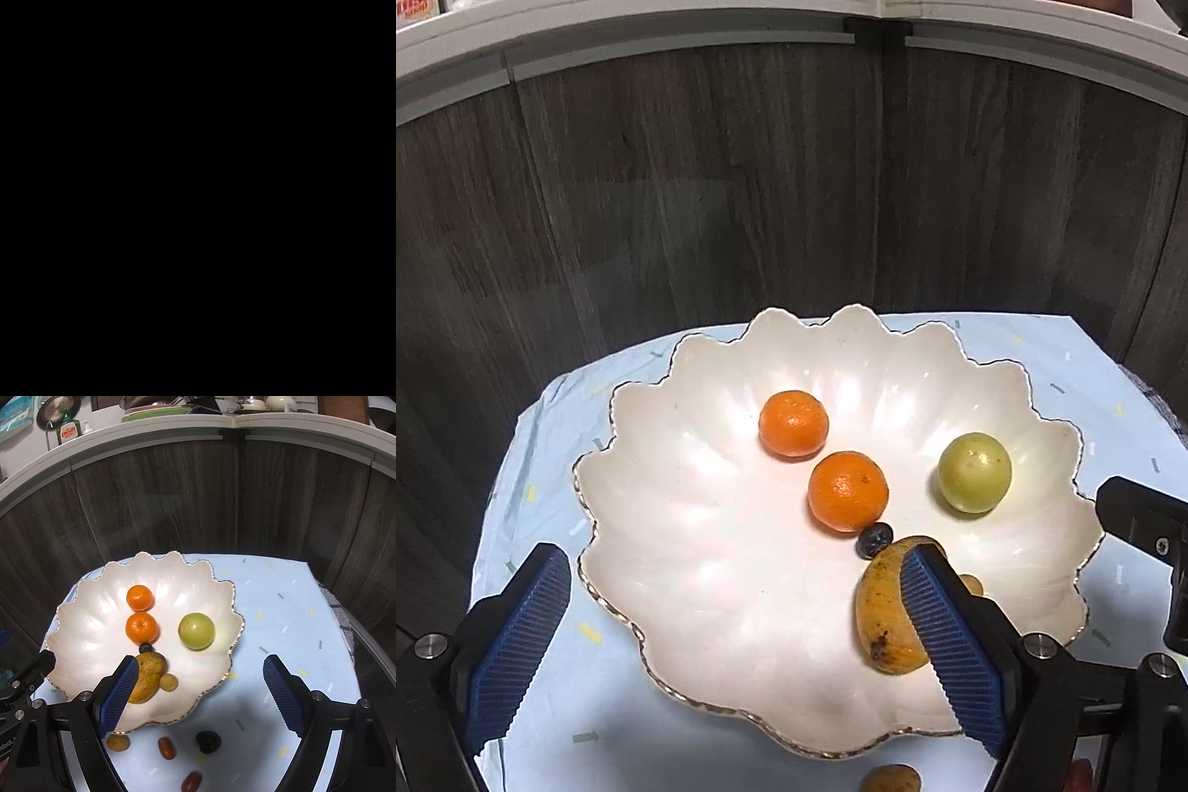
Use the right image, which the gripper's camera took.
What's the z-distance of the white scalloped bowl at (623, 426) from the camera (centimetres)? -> 26.7 cm
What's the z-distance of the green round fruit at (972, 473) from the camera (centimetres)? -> 25.9 cm
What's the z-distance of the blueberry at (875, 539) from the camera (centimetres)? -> 25.2 cm
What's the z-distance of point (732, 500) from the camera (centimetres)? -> 29.2 cm
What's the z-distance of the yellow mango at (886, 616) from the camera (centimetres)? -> 20.2 cm
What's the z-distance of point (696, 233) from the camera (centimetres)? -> 46.9 cm
